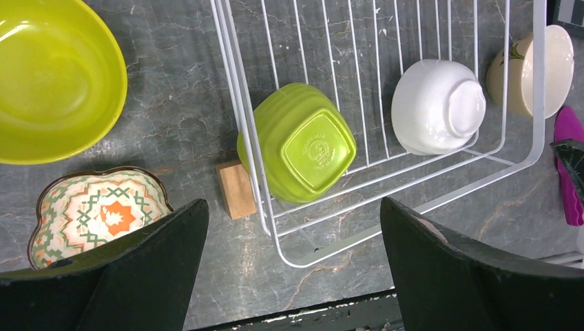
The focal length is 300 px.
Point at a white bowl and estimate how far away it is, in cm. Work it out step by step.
Pixel: (439, 105)
Endpoints: (392, 107), (485, 107)
Span in the image = 485 - 392 = 93 px
Physical span ≈ 9.8 cm
Distance = focal length × physical span / span in the image = 300 × 9.8 / 93 = 31.6 cm
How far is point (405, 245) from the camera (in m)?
0.11
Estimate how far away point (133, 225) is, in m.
0.25
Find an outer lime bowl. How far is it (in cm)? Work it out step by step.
Pixel: (307, 141)
Endpoints: (294, 82), (318, 196)
Span in the image = √((318 - 294)² + (196 - 82)²) = 116 px
Physical span ≈ 10.1 cm
Distance = focal length × physical span / span in the image = 300 × 10.1 / 116 = 26.1 cm
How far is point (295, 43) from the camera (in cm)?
29.7
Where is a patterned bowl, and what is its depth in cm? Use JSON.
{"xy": [96, 206], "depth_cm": 24.1}
